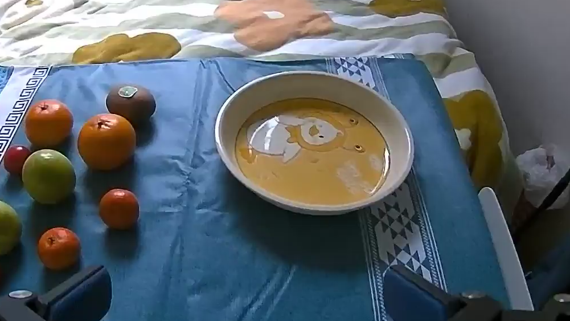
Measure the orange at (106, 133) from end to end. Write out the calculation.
Actual size ≈ 5.7 cm
Edge pixels: (106, 113), (106, 170)
Apparent size = 170 - 113 = 57 px
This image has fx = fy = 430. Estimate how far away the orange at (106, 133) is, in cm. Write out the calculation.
Distance = focal length * actual size / apparent size = 430 * 5.7 / 57 = 43.0 cm
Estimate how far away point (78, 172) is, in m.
0.43
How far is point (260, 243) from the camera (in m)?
0.37
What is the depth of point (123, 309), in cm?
32.7
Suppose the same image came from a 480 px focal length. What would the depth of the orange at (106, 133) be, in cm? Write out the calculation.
Distance = focal length * actual size / apparent size = 480 * 5.7 / 57 = 48.0 cm
